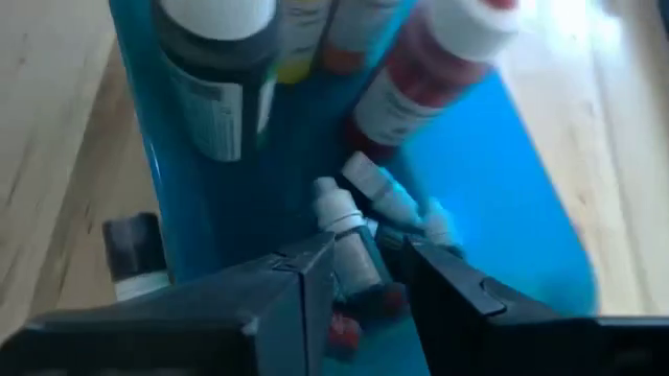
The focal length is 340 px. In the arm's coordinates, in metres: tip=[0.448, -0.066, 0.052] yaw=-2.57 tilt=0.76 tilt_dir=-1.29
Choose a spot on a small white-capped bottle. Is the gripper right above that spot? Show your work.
Small white-capped bottle: pixel (345, 226)
Where the gripper would land: (357, 254)
Gap right in the image ≈ -0.004 m
Gap up in the image ≈ 0.011 m
Image right, in the arm's axes = (cos(yaw), sin(yaw)) = (cos(-2.57), sin(-2.57)) = (-0.841, -0.541)
Image up, in the arm's axes = (-sin(yaw), cos(yaw)) = (0.541, -0.841)
Move = gap right × image right + gap up × image up = -0.004 × (-0.841, -0.541) + 0.011 × (0.541, -0.841) = (0.009, -0.007) m
Goal = tip + move = (0.448, -0.066) + (0.009, -0.007) = (0.457, -0.073) m
Distance to move = √(0.009² + (-0.007)²) = 0.011 m
Lined up (within 0.02 m)? 0.011 < 0.02, so yes
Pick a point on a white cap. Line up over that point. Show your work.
White cap: pixel (220, 15)
Where the gripper would land: (357, 254)
Gap right in the image ≈ -0.050 m
Gap up in the image ≈ 0.042 m
Image right, in the arm's axes = (cos(yaw), sin(yaw)) = (cos(-2.57), sin(-2.57)) = (-0.841, -0.541)
Image up, in the arm's axes = (-sin(yaw), cos(yaw)) = (0.541, -0.841)
Move = gap right × image right + gap up × image up = -0.050 × (-0.841, -0.541) + 0.042 × (0.541, -0.841) = (0.065, -0.008) m
Goal = tip + move = (0.448, -0.066) + (0.065, -0.008) = (0.513, -0.074) m
Distance to move = √(0.065² + (-0.008)²) = 0.065 m
Lined up before the move (within 0.02 m)? 0.065 ≥ 0.02, so no
